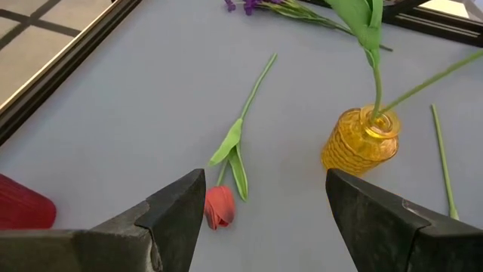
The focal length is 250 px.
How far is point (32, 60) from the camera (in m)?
1.462
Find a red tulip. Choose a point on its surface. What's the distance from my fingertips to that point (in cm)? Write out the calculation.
Where the fingertips would meet: pixel (266, 181), depth: about 11.0 cm
Red tulip: pixel (219, 207), depth: about 26.7 cm
Ahead = object depth - fingertip depth = 26.7 - 11.0 = 15.7 cm
Right of the fingertips: about -3.6 cm
Down from the fingertips: about 5.6 cm
Total distance = sqrt(ahead^2 + right^2 + down^2) = sqrt(15.7^2 + (-3.6)^2 + 5.6^2) = 17.1 cm
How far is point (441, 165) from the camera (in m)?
0.368
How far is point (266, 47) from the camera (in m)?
0.462
